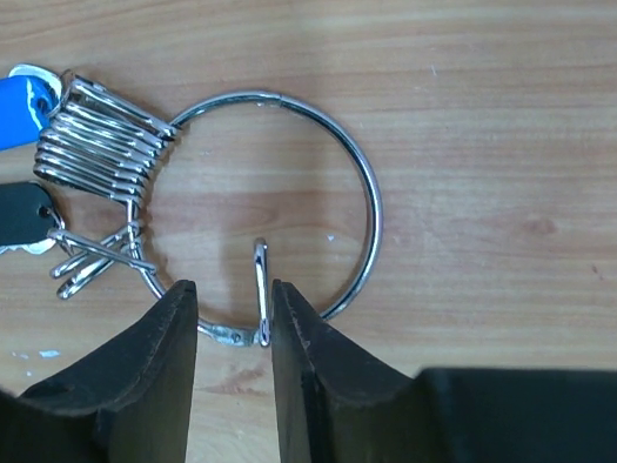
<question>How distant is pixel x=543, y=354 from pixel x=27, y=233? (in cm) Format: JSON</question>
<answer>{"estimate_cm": 17.9}</answer>
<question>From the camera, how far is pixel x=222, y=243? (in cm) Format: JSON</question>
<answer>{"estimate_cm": 17.0}</answer>
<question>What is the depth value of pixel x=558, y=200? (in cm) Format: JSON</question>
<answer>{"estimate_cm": 16.5}</answer>
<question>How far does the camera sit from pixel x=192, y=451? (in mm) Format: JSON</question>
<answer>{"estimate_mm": 188}</answer>
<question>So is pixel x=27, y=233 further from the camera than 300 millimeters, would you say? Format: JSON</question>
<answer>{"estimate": false}</answer>
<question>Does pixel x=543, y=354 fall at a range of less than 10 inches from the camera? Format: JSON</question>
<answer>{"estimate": true}</answer>
